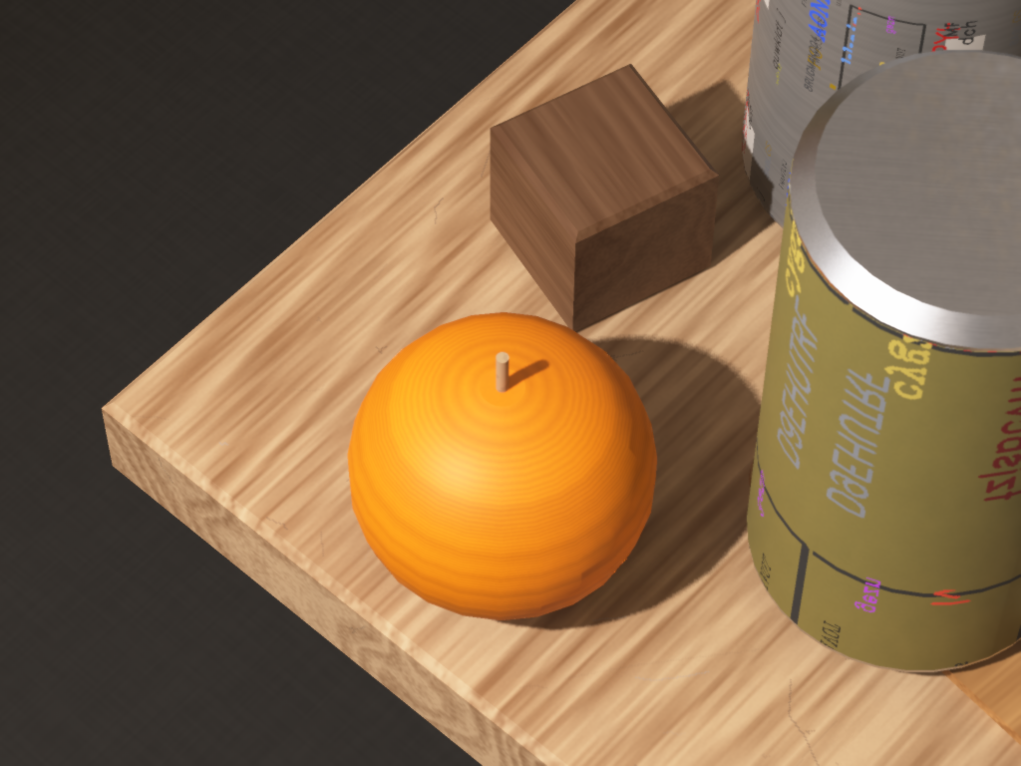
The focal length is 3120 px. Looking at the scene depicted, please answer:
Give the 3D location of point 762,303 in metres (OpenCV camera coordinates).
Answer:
(0.055, -0.017, 0.682)

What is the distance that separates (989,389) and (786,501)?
2.84 inches

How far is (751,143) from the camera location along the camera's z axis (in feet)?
2.251

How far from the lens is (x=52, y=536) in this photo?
5.134 feet

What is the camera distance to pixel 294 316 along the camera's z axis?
680 millimetres

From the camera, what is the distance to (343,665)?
1.524 metres

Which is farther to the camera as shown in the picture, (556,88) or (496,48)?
(496,48)

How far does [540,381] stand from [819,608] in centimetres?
7.3

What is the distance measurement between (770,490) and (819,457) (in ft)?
0.104

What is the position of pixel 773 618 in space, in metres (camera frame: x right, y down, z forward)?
(0.054, 0.048, 0.638)

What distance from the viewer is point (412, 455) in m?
0.600

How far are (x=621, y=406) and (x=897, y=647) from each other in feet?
0.239

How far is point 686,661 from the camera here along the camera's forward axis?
0.633 m

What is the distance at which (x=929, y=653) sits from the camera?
61.7cm

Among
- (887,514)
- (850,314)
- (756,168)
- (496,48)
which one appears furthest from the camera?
(496,48)

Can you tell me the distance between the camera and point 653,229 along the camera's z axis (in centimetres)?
66.2

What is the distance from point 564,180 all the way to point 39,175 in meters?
1.072

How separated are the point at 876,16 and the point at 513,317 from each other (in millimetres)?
93

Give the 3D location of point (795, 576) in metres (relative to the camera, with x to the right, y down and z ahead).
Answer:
(0.056, 0.038, 0.616)

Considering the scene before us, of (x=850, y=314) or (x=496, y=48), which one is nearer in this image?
(x=850, y=314)

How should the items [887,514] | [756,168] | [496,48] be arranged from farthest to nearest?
[496,48], [756,168], [887,514]

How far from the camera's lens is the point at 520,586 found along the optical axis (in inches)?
23.80

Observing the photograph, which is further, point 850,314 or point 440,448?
point 440,448
